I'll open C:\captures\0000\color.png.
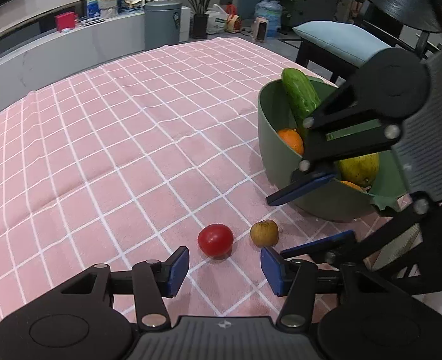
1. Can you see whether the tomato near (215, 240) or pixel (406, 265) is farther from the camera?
That's the tomato near (215, 240).
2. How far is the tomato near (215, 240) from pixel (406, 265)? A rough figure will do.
That's roughly 6 inches.
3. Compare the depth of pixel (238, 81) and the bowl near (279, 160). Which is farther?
The more distant is pixel (238, 81).
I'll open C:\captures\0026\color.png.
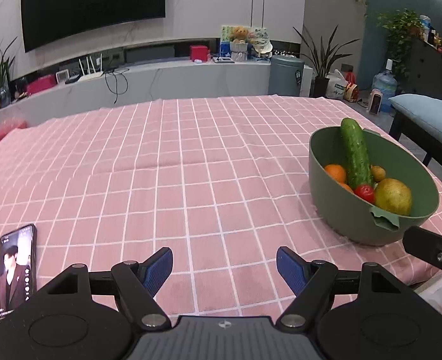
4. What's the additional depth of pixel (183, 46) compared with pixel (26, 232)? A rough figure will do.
58 inches behind.
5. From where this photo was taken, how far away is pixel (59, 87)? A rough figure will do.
56 inches or so.
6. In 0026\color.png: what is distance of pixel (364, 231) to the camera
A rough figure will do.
About 9 inches from the camera.
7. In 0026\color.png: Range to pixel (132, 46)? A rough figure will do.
62 inches.
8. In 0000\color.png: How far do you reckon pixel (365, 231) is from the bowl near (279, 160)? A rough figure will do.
The distance is about 6 inches.
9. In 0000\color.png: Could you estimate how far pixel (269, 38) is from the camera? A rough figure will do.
Pixel (269, 38) sits about 81 inches away.
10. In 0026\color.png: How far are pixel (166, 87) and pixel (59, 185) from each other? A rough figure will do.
Around 58 inches.
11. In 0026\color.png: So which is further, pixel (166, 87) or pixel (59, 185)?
Pixel (166, 87) is more distant.
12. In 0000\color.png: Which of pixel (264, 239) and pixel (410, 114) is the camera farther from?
Pixel (264, 239), it's more distant.
